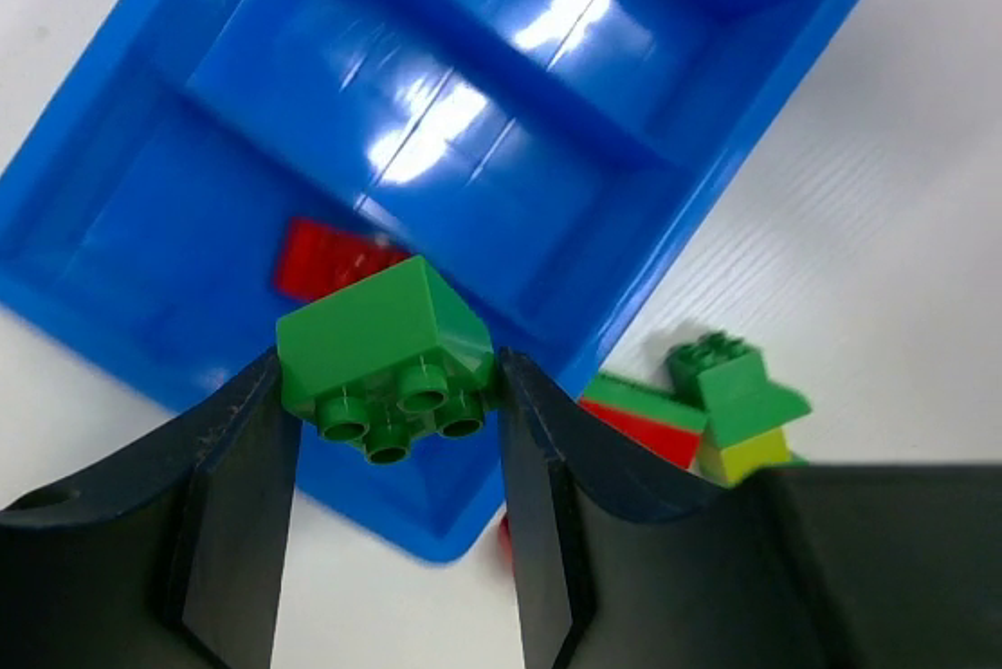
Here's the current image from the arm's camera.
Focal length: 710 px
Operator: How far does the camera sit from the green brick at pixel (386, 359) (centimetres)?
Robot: 12.0
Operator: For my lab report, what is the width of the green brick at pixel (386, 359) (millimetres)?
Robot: 39
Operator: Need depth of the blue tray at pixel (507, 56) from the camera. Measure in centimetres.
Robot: 27.8
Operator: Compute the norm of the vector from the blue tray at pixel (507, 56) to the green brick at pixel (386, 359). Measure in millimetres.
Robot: 190
